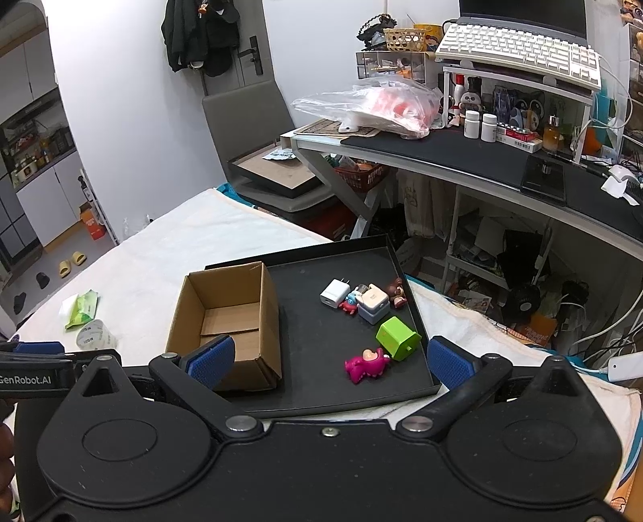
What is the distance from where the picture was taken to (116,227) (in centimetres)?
148.0

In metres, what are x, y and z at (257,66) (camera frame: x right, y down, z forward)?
(-0.341, -0.929, 1.149)

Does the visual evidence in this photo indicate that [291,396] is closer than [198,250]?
Yes

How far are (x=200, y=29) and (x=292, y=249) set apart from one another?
1298 millimetres

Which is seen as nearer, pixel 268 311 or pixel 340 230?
pixel 268 311

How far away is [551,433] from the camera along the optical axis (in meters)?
0.04

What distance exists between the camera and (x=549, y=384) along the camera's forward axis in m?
0.07

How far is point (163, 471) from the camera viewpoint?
3.7cm

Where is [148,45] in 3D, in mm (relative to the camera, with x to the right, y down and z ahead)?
(-1049, -1262, 1128)

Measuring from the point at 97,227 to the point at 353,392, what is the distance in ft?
7.83

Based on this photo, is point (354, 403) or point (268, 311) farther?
point (268, 311)

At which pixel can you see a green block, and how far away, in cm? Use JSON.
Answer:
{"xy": [398, 338], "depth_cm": 40.4}

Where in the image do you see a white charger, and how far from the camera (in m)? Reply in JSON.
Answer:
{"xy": [332, 294], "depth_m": 0.519}

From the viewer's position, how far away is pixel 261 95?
42.65 inches

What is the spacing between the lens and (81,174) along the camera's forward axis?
4.599ft

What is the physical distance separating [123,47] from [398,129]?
168.8 cm

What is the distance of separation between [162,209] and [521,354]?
6.346 ft

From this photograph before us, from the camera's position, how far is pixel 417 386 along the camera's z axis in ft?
1.28

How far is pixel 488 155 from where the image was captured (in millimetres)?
444
